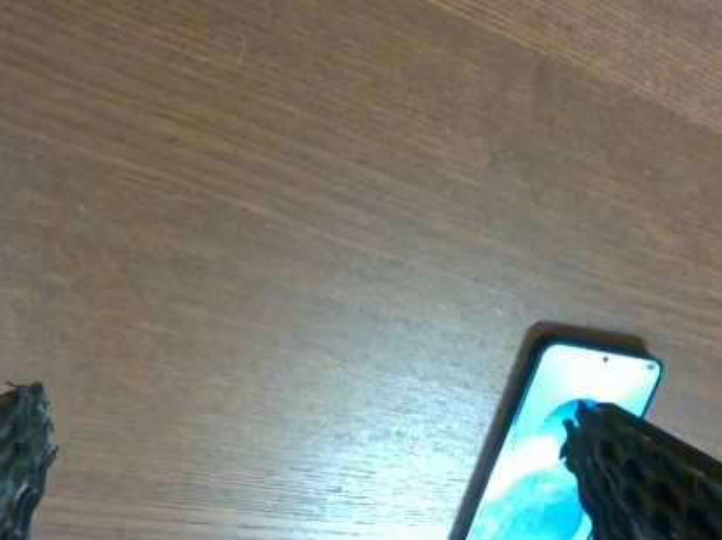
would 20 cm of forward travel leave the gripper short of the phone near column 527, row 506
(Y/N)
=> N
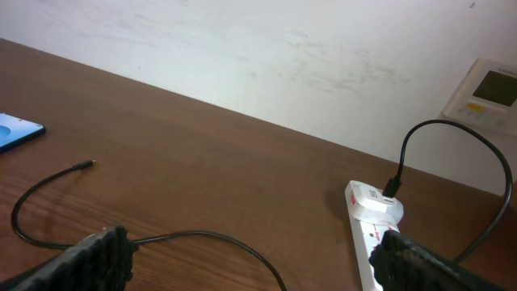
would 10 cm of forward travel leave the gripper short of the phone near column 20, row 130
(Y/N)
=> Y
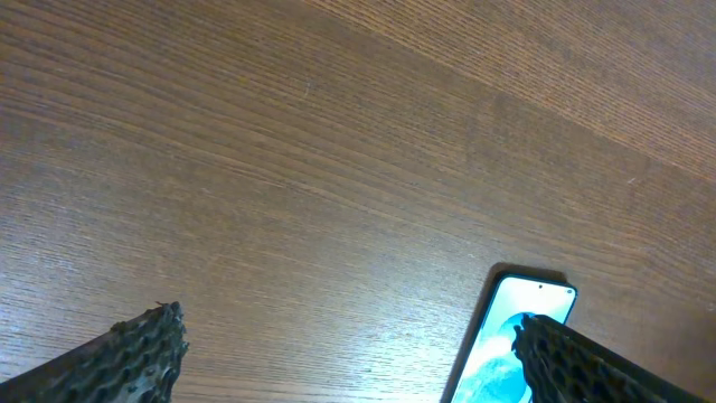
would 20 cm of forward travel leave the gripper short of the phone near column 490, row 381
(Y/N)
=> N
